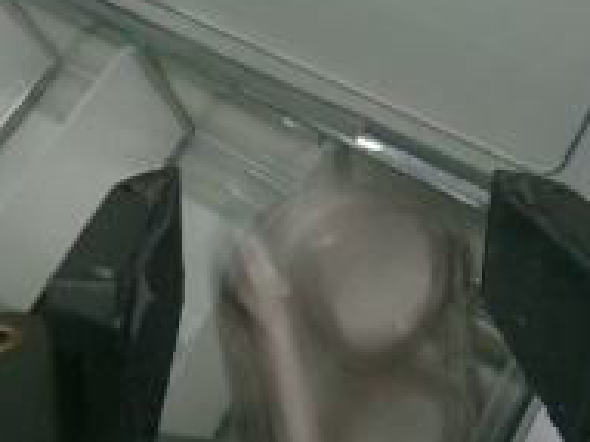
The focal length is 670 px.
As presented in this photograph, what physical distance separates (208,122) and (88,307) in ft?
0.364

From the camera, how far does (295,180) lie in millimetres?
165

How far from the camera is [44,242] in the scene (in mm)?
140

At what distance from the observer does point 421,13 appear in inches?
6.73

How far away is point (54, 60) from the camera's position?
0.605 ft

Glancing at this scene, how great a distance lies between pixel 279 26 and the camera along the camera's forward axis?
175 mm

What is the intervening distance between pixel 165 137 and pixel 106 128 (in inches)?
0.90

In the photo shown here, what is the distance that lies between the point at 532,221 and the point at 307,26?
0.111 meters

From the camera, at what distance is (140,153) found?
0.157 meters

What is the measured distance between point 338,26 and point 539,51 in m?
0.050

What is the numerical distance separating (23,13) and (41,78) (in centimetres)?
2.2

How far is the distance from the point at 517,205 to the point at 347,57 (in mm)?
97

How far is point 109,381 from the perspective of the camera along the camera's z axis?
2.69 inches

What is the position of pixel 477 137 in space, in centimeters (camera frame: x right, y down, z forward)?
(4.2, -1.9, 15.5)

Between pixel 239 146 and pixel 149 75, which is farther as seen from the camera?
pixel 239 146

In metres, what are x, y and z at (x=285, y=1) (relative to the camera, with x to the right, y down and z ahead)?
(-0.003, -0.059, 0.178)

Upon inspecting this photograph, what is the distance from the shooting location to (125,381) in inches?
2.72

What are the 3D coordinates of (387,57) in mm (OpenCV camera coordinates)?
(23, -41, 168)

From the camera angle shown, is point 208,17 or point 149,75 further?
point 208,17

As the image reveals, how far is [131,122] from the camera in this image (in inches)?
5.82
